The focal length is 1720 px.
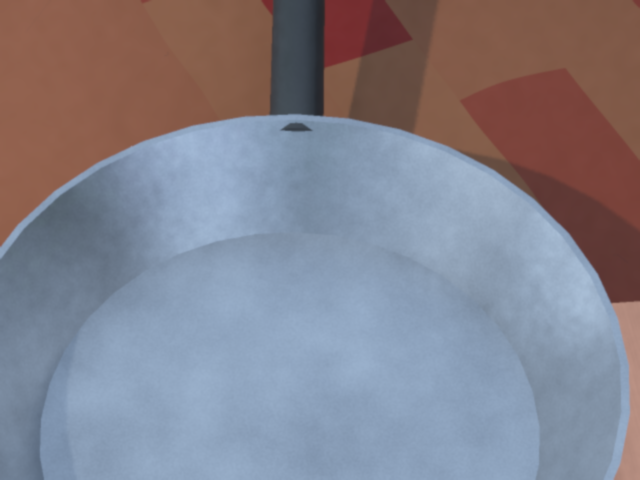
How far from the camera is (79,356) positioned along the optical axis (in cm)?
65.9

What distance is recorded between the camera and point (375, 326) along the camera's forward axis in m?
0.670

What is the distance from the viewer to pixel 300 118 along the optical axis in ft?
2.246

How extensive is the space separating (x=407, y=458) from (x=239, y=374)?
7.3 centimetres

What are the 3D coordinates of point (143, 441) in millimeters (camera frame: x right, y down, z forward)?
(-65, 74, 635)

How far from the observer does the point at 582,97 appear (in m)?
0.760

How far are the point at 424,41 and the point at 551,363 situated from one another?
0.645 ft

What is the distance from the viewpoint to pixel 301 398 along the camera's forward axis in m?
0.648

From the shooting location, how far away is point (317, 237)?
69.9 centimetres

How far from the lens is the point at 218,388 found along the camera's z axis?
651mm

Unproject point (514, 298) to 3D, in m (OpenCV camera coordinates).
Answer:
(0.075, 0.023, 0.665)

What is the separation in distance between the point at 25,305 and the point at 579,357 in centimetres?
20.7

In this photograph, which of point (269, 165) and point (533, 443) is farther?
point (269, 165)

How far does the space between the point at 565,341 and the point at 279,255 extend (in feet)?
0.405

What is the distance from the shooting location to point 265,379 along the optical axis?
2.144 feet

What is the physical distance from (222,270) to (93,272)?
0.052 m

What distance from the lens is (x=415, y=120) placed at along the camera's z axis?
2.459 feet

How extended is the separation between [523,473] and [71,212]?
19.8 cm

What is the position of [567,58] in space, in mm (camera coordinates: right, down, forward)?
(112, -82, 776)

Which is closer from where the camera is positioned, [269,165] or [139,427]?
[139,427]
